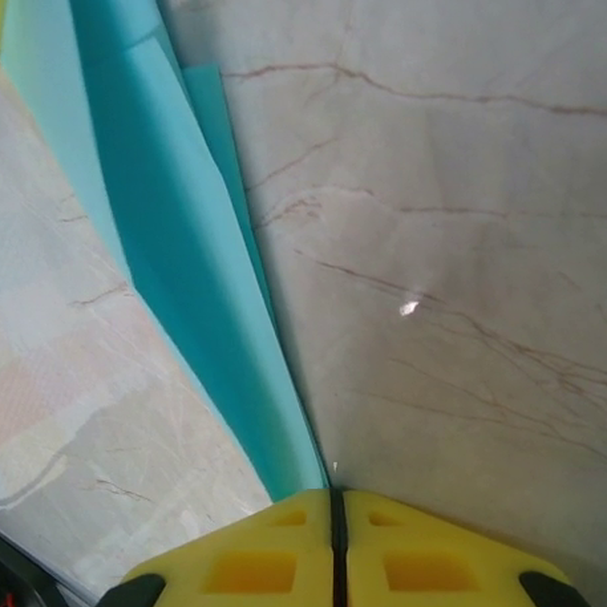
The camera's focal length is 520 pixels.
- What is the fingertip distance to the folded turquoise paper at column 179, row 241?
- 5.5 cm
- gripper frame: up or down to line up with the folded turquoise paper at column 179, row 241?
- up
